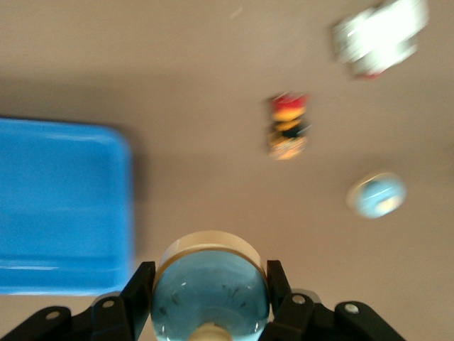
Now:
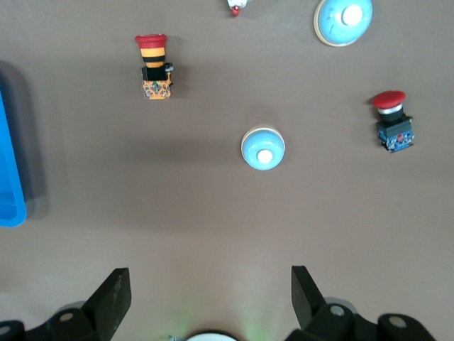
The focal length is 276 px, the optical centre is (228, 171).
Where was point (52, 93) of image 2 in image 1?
[170, 153]
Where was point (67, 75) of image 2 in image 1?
[189, 135]
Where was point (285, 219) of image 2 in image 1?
[383, 258]
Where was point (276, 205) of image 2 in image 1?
[376, 245]
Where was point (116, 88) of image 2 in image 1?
[238, 145]
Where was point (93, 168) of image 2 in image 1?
[200, 225]
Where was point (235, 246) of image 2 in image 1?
[333, 287]
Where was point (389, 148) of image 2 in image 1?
out of view
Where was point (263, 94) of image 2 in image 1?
[378, 144]
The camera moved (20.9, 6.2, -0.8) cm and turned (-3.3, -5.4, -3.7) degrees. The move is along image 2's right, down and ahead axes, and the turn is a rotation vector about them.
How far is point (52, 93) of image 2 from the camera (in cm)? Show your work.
Match in image 1: (170, 153)
Lens distortion: small
Without the rotation = (170, 153) rotated by (3.3, 5.4, 3.7) degrees = (198, 135)
Disparity in x = 198 - 52 = 146 px
Pixels from centre = 198 - 228 = -30 px
Depth = (focal length * move right - pixels from centre * move ahead) / disparity = (276 * 20.9 - (-30) * (-0.8)) / 146 = (5768.4 - 24) / 146 = 5744.4 / 146 = 39.3 cm
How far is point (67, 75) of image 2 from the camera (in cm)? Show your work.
Match in image 1: (189, 135)
Lens distortion: small
Without the rotation = (189, 135) rotated by (3.3, 5.4, 3.7) degrees = (218, 117)
Disparity in x = 218 - 67 = 151 px
Pixels from centre = 218 - 228 = -10 px
Depth = (focal length * move right - pixels from centre * move ahead) / disparity = (276 * 20.9 - (-10) * (-0.8)) / 151 = (5768.4 - 8) / 151 = 5760.4 / 151 = 38.1 cm
